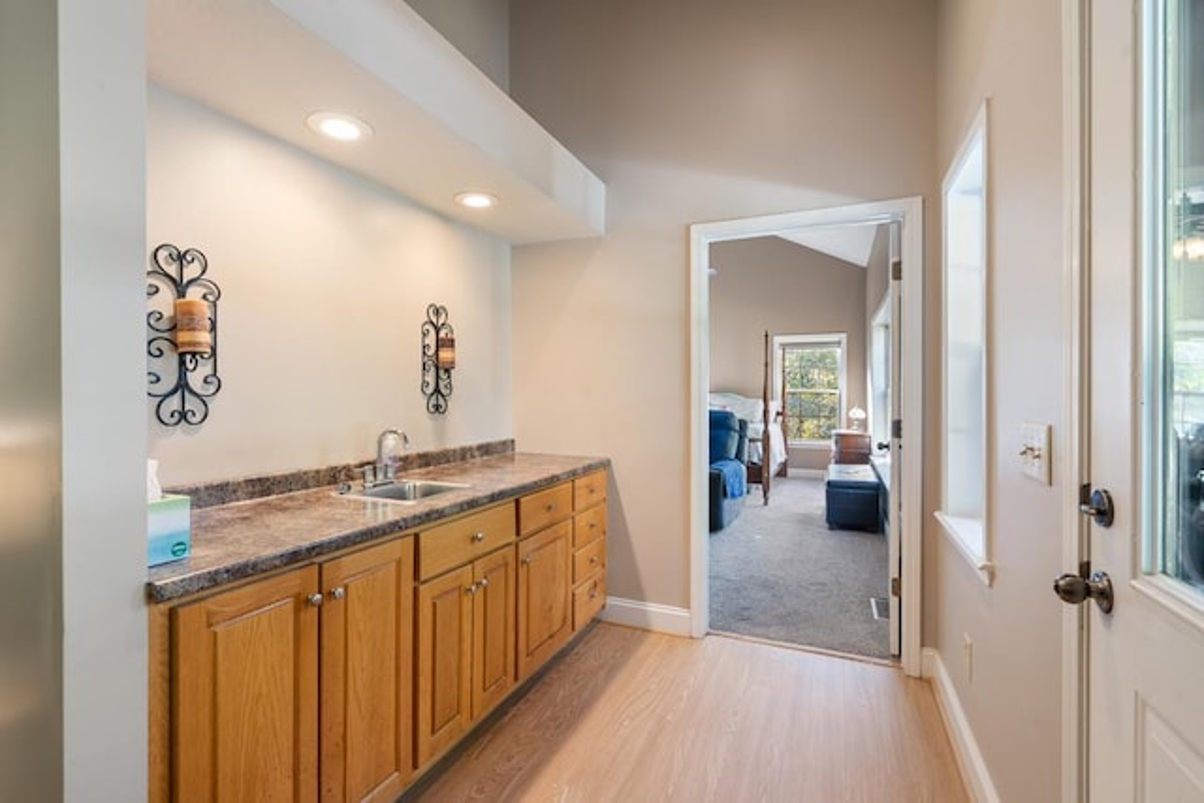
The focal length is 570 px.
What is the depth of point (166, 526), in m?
1.154
